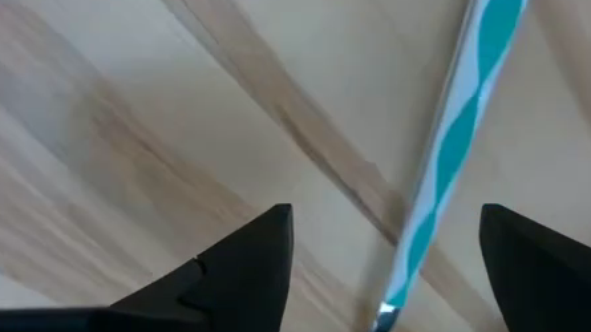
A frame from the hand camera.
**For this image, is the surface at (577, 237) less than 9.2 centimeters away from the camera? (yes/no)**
no

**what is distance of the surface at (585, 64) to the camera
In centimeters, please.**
12.3 centimeters from the camera.

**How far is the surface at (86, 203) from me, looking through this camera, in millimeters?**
126 millimeters.

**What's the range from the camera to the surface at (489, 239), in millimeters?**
Maybe 97 millimeters.

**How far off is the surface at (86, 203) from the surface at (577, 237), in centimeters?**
Approximately 15.9 centimeters.

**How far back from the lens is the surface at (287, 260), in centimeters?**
The camera is 9.9 centimeters from the surface at (287, 260).

